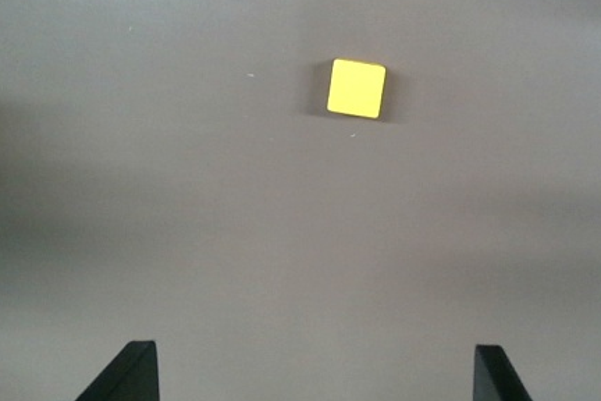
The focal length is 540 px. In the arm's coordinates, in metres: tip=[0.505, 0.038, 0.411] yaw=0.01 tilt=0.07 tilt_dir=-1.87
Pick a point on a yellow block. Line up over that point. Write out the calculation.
Yellow block: pixel (358, 82)
Where the gripper would land: (351, 145)
Gap right in the image: about 0.009 m
Gap up in the image: about 0.068 m
Image right, in the arm's axes = (cos(yaw), sin(yaw)) = (cos(0.01), sin(0.01)) = (1.000, 0.010)
Image up, in the arm's axes = (-sin(yaw), cos(yaw)) = (-0.010, 1.000)
Move = gap right * image right + gap up * image up = 0.009 * (1.000, 0.010) + 0.068 * (-0.010, 1.000) = (0.008, 0.068) m
Target = tip + move = (0.505, 0.038) + (0.008, 0.068) = (0.513, 0.106) m
Length of the move = sqrt(0.008^2 + 0.068^2) = 0.068 m
Already lined up (within 0.02 m)? 0.068 >= 0.02, so no
